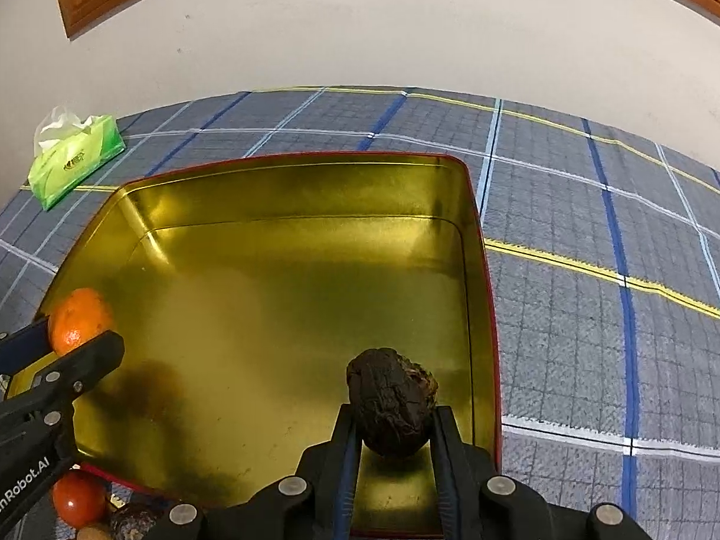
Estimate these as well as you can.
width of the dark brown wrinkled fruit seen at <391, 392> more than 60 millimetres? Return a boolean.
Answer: False
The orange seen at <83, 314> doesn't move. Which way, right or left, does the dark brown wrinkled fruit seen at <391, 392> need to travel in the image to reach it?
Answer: Left
